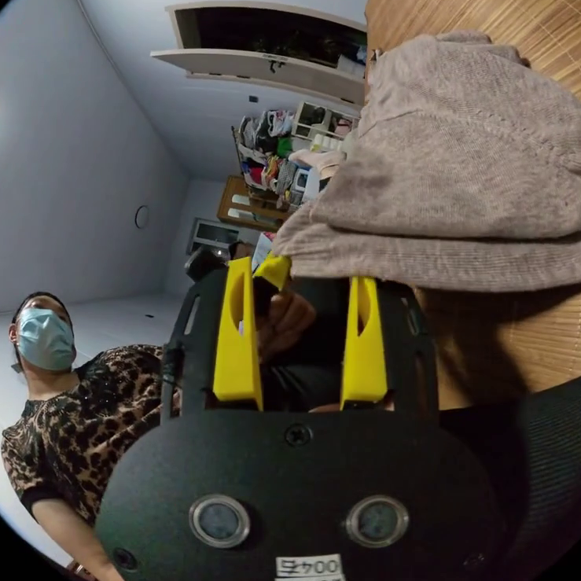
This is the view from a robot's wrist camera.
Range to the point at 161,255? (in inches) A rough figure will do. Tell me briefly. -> The point at 161,255 has a depth from the camera of 181 in.
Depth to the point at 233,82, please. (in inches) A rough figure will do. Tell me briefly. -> The point at 233,82 is at a depth of 67 in.
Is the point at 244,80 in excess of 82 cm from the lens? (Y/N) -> Y
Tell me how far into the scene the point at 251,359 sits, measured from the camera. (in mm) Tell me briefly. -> The depth of the point at 251,359 is 71 mm.
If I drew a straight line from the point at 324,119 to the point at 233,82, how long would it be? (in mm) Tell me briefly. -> The distance of the point at 324,119 from the point at 233,82 is about 1136 mm.
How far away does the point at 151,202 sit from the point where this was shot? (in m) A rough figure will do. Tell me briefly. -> The point at 151,202 lies at roughly 3.57 m from the camera.
